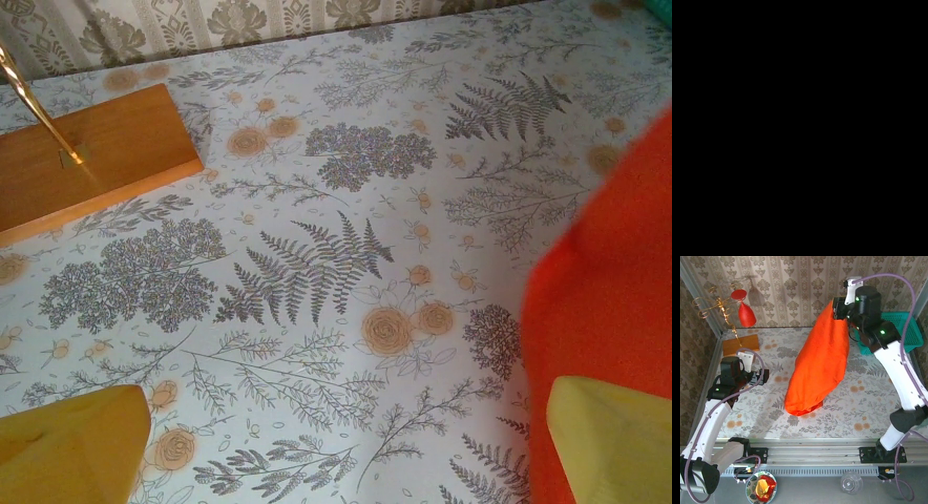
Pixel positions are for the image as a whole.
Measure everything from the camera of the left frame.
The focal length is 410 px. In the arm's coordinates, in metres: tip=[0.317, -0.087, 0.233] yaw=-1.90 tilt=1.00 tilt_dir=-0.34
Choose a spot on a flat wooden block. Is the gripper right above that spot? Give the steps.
Flat wooden block: pixel (96, 157)
Going straight down, the gripper lands at: (342, 466)
Gap right in the picture ≈ -0.232 m
Gap up in the picture ≈ 0.260 m
Picture right, in the arm's axes = (cos(yaw), sin(yaw)) = (cos(-1.90), sin(-1.90)) = (-0.323, -0.946)
Picture up, in the arm's axes = (-sin(yaw), cos(yaw)) = (0.946, -0.323)
Move = gap right · picture right + gap up · picture up = -0.232 · (-0.323, -0.946) + 0.260 · (0.946, -0.323) = (0.321, 0.135) m
Target = tip + move = (0.317, -0.087) + (0.321, 0.135) = (0.638, 0.048) m
Length of the move = √(0.321² + 0.135²) = 0.348 m
Lined up (within 0.02 m)? 0.348 ≥ 0.02, so no
